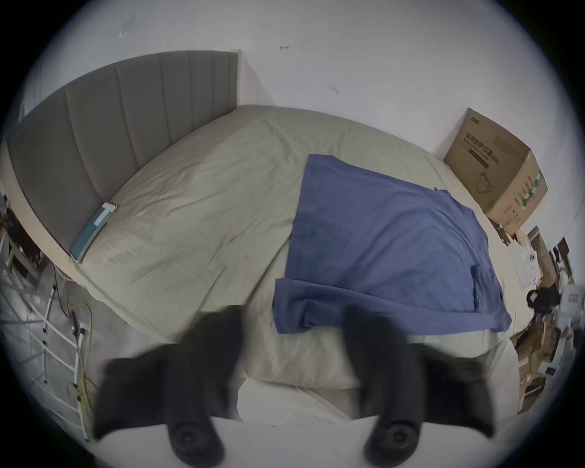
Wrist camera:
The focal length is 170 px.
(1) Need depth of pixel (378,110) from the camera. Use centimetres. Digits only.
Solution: 79.5
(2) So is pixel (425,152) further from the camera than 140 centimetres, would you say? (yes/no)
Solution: no
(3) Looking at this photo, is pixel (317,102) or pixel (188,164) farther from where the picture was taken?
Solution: pixel (317,102)
